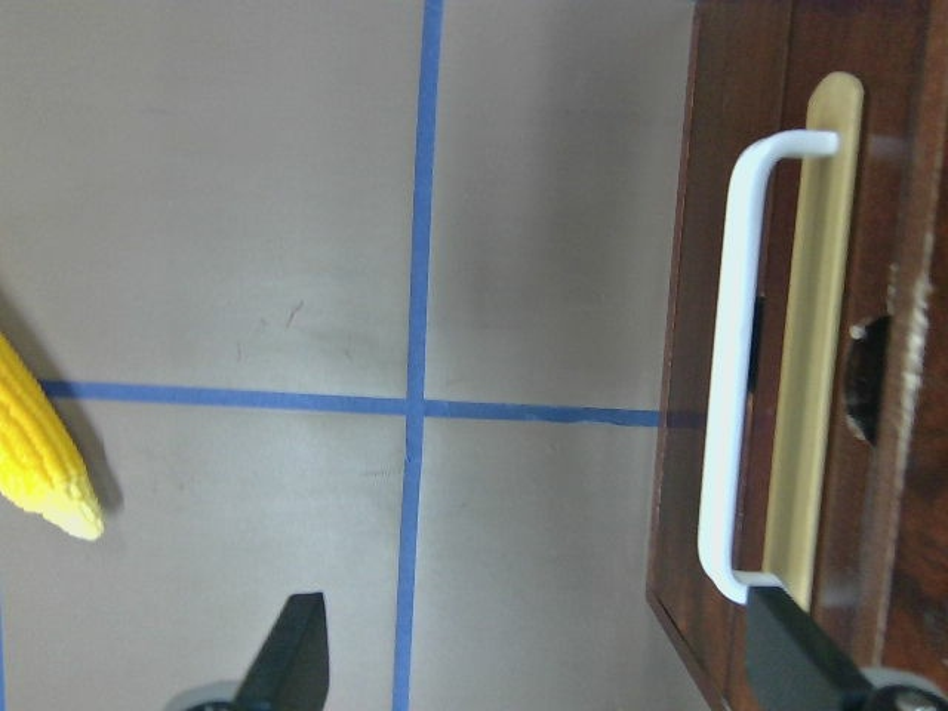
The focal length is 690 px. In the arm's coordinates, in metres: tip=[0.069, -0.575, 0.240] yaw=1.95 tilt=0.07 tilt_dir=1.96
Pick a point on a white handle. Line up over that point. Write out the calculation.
White handle: at (791, 144)
Spot straight below the gripper: (473, 410)
Gap right in the image: about 0.100 m
Gap up in the image: about 0.118 m
Image right, in the arm's axes = (cos(yaw), sin(yaw)) = (cos(1.95), sin(1.95)) = (-0.370, 0.929)
Image up, in the arm's axes = (-sin(yaw), cos(yaw)) = (-0.929, -0.370)
Move = gap right * image right + gap up * image up = 0.100 * (-0.370, 0.929) + 0.118 * (-0.929, -0.370) = (-0.147, 0.049) m
Target = tip + move = (0.069, -0.575) + (-0.147, 0.049) = (-0.078, -0.526) m
Length of the move = sqrt((-0.147)^2 + 0.049^2) = 0.155 m
Lined up before moving (within 0.02 m)? 0.155 >= 0.02, so no
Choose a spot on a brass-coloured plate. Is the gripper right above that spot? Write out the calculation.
Brass-coloured plate: at (827, 178)
Spot straight below the gripper: (473, 410)
Gap right in the image: about 0.113 m
Gap up in the image: about 0.108 m
Image right, in the arm's axes = (cos(yaw), sin(yaw)) = (cos(1.95), sin(1.95)) = (-0.370, 0.929)
Image up, in the arm's axes = (-sin(yaw), cos(yaw)) = (-0.929, -0.370)
Move = gap right * image right + gap up * image up = 0.113 * (-0.370, 0.929) + 0.108 * (-0.929, -0.370) = (-0.142, 0.065) m
Target = tip + move = (0.069, -0.575) + (-0.142, 0.065) = (-0.073, -0.510) m
Length of the move = sqrt((-0.142)^2 + 0.065^2) = 0.156 m
Lined up (within 0.02 m)? 0.156 >= 0.02, so no
